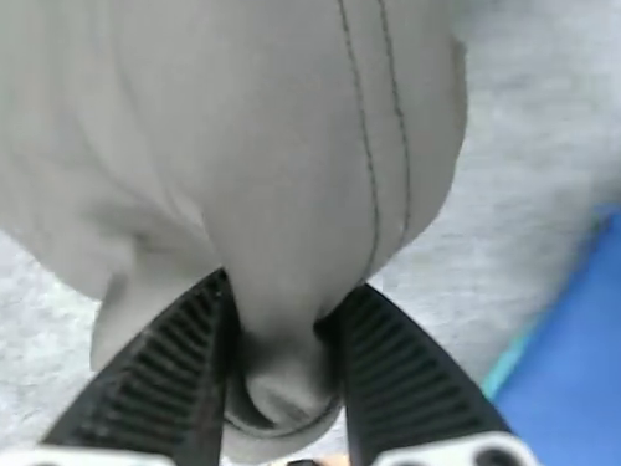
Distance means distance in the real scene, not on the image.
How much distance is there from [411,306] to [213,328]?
0.132 metres

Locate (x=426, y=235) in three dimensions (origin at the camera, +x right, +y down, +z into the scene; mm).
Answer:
(43, 1, 206)

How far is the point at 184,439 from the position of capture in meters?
0.085

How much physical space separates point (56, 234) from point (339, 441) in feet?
0.535

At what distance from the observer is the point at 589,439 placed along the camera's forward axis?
200 mm

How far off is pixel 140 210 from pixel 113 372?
0.102m

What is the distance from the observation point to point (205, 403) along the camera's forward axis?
0.093m

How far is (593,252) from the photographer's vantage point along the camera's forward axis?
0.189 m

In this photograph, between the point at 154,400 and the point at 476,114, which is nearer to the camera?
the point at 154,400

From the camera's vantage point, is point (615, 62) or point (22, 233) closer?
point (615, 62)

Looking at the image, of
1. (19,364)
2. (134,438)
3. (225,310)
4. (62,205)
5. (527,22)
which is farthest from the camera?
(19,364)

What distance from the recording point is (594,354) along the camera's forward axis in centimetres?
18.8

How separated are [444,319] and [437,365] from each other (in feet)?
0.446

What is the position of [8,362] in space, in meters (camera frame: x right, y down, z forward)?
(-0.133, 0.057, 0.256)

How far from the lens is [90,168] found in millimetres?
185

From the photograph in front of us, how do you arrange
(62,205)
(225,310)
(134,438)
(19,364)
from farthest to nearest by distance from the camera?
1. (19,364)
2. (62,205)
3. (225,310)
4. (134,438)

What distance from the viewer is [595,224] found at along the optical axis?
0.199 metres

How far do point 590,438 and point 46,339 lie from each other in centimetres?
21.7

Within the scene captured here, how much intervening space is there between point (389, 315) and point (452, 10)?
9.5 cm

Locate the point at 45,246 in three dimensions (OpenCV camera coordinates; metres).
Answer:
(-0.094, 0.005, 0.204)

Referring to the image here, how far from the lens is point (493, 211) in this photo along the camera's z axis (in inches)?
7.82

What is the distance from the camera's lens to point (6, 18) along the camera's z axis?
0.539ft
